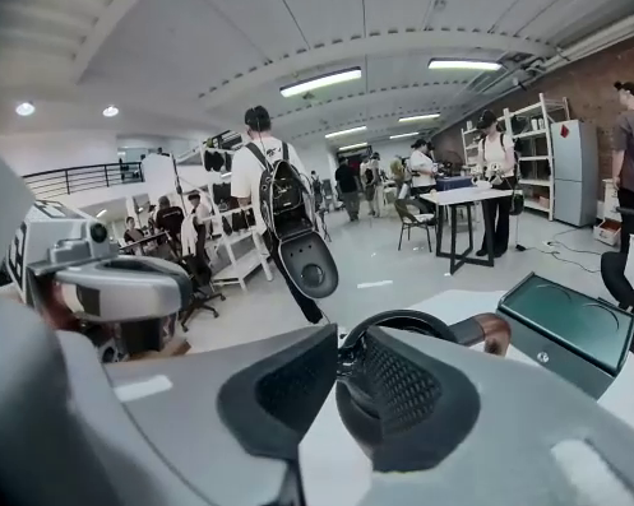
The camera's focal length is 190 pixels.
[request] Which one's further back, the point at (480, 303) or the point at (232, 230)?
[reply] the point at (232, 230)
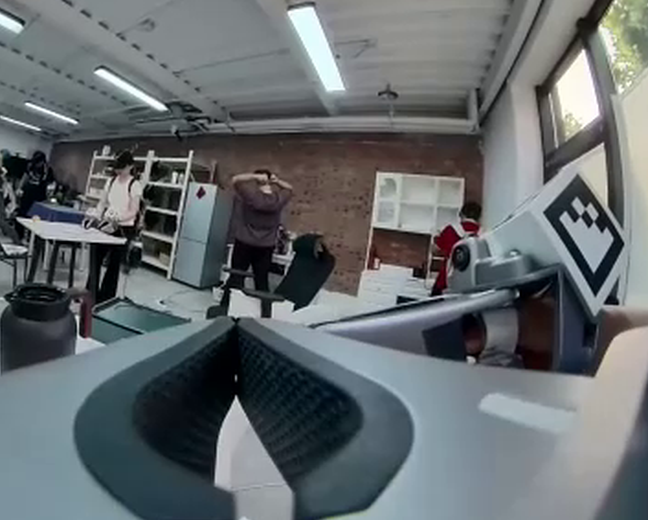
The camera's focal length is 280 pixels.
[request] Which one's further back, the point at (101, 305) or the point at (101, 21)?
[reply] the point at (101, 21)
